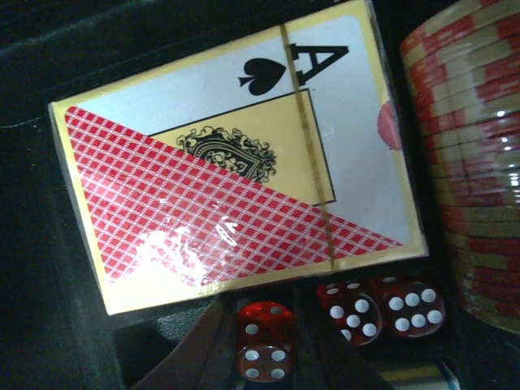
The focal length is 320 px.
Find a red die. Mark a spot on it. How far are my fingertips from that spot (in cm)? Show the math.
Where the fingertips would meet: at (263, 307), depth ≈ 9.5 cm
Red die: at (266, 325), depth ≈ 8.8 cm
Forward = object depth − fingertip depth = 8.8 − 9.5 = -0.7 cm
Right of the fingertips ≈ 0.1 cm
Down from the fingertips ≈ 0.3 cm
Straight-line distance = √(forward² + right² + down²) = √((-0.7)² + 0.1² + 0.3²) = 0.8 cm
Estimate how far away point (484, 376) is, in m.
0.095
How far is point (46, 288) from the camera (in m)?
0.114
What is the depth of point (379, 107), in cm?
7.6
